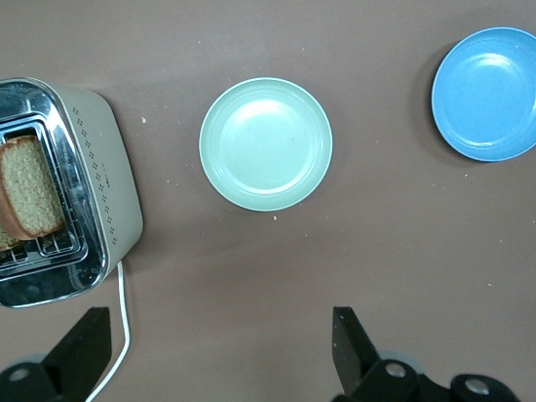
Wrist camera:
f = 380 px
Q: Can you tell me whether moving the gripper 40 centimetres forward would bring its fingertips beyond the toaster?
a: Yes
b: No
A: a
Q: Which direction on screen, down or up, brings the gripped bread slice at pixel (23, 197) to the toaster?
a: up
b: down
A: b
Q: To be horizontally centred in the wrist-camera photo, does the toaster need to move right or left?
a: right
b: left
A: a
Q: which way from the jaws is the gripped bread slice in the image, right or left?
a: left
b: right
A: a
